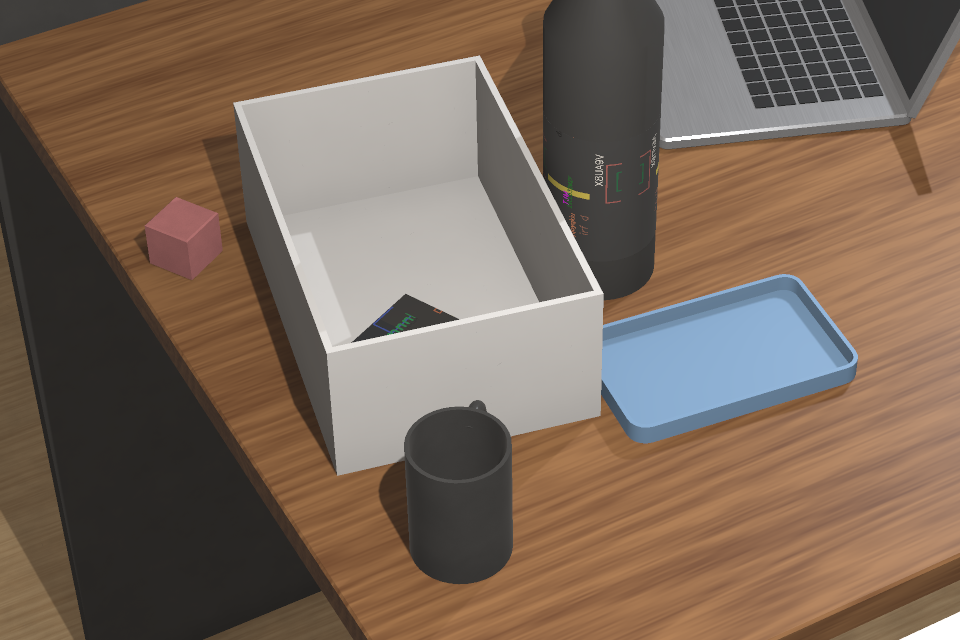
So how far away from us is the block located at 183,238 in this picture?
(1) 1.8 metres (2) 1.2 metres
(1)
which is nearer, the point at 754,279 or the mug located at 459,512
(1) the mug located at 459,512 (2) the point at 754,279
(1)
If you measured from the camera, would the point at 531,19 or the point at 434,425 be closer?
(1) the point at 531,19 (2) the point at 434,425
(2)
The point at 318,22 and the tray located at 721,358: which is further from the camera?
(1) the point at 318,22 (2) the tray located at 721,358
(1)
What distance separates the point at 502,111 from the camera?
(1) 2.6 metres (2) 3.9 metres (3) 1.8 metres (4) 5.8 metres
(3)
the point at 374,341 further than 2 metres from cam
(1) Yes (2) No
(2)
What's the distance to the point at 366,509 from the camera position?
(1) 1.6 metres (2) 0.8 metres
(1)
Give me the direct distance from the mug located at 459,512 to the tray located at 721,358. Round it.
0.3 metres.
